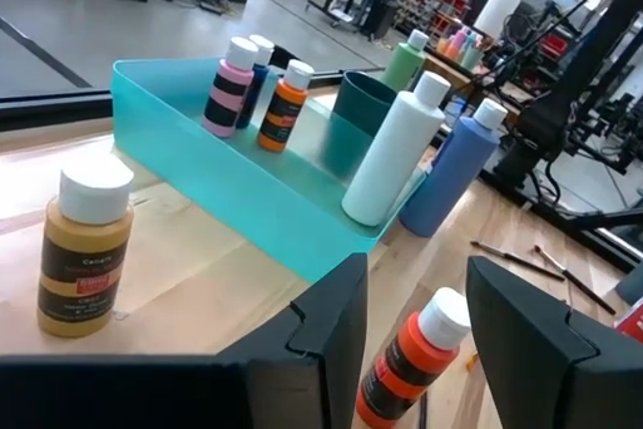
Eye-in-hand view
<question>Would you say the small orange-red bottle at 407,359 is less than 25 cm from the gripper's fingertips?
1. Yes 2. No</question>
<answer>1</answer>
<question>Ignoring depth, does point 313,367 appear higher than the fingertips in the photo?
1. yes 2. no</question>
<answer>2</answer>
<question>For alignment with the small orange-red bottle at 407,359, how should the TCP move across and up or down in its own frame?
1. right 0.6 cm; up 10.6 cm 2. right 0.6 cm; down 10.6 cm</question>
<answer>2</answer>
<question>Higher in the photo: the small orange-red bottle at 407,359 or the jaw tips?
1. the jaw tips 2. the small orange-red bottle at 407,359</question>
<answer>1</answer>
